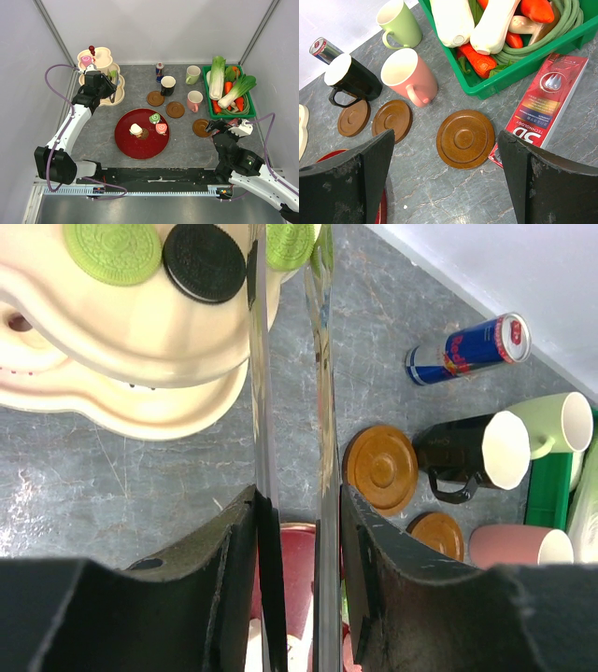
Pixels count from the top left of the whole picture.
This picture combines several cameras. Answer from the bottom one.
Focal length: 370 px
Measured against the claw, the green macaron at (112, 250) lies left.
The photo places the little blue can at (464, 348) at a depth of 15.5 in.
The left/right displacement of the black macaron at (203, 262) relative to the tool tip is 2.1 in left.
